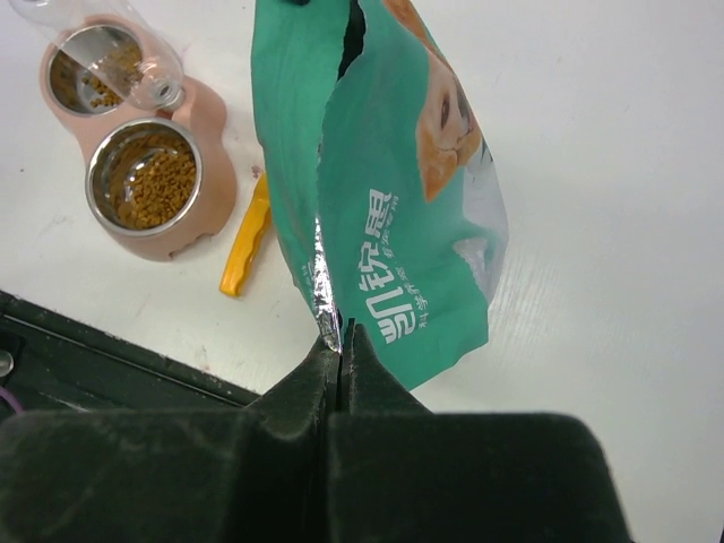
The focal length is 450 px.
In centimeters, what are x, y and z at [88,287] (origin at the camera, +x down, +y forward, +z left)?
(1.6, 51.8, 32.5)

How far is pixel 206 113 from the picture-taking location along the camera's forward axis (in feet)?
1.630

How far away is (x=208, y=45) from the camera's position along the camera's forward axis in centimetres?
54.5

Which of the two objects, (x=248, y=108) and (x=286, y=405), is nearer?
(x=286, y=405)

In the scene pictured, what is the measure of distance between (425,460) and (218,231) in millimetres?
510

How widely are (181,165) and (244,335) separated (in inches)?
8.18

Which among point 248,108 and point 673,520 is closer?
point 673,520

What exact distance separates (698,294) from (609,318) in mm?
93

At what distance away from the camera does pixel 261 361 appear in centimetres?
48.4

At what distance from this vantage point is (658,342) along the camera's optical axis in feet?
1.461

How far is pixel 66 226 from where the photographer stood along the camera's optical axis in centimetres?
53.2

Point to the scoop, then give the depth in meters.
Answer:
(246,242), 0.475 meters

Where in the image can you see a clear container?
(108,68)

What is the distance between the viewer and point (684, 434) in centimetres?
43.1

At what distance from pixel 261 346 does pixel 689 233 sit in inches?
18.41

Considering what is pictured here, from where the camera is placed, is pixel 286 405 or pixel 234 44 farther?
pixel 234 44

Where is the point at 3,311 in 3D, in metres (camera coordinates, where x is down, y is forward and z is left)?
(0.045, 0.525, 0.432)

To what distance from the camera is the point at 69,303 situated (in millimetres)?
517

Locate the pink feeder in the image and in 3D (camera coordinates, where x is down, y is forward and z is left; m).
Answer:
[216,170], at (-0.114, 0.486, 0.163)

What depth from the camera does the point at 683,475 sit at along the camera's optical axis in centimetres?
42.7
